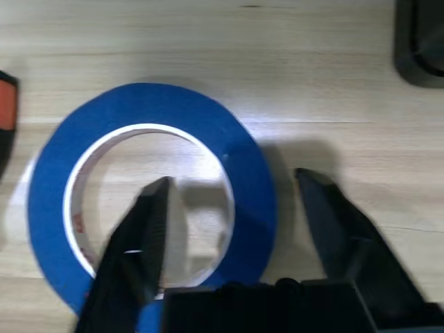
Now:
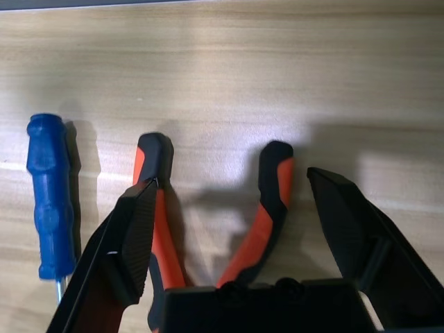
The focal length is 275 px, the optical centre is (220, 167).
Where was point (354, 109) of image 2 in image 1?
[80, 22]
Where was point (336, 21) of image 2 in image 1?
out of view
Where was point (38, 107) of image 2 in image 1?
out of view
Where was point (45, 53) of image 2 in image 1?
out of view
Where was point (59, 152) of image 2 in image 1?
out of view
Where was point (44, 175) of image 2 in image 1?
out of view
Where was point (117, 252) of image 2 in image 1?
on the gripper
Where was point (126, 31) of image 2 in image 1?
out of view
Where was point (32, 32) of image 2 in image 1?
out of view
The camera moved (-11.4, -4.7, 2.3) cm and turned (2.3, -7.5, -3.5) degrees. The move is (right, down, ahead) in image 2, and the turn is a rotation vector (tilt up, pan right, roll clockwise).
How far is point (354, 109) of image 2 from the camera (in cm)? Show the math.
In image 1: (80, 22)
Lens distortion: small
With the camera's turn undone = (80, 22) rotated by (-2.3, 7.5, 3.5) degrees = (133, 36)
Shift in x = 133 − 354 = -221 px
Pixels from centre = 133 − 220 = -87 px
Depth = (focal length × move right − pixels from centre × move ahead) ÷ shift = (275 × (-11.4) − (-87) × 2.3) ÷ (-221) = (-3135 − (-200.1)) ÷ (-221) = -2934.9 ÷ (-221) = 13.3 cm
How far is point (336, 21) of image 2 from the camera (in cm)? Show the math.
In image 1: out of view, so can't triangulate
Depth by eye ≈ 13.3 cm
